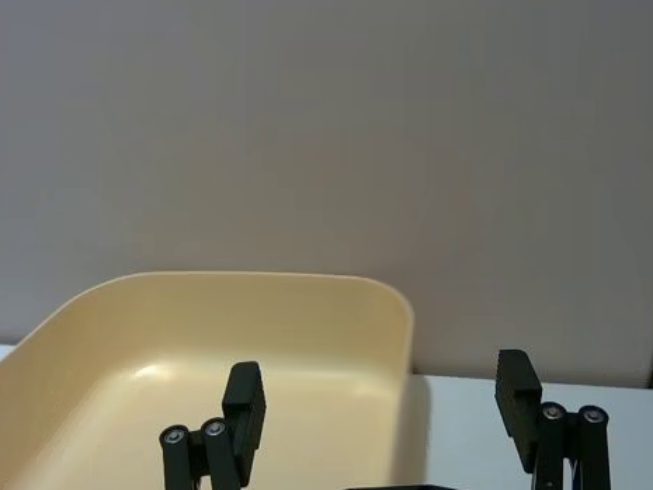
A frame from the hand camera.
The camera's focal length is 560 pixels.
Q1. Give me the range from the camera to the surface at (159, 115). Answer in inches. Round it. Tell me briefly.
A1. Approximately 14in.

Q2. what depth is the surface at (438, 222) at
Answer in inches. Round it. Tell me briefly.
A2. 14in, roughly.

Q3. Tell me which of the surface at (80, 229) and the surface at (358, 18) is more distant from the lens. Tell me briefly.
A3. Probably the surface at (80, 229).

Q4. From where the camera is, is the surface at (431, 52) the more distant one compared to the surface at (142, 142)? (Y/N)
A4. N

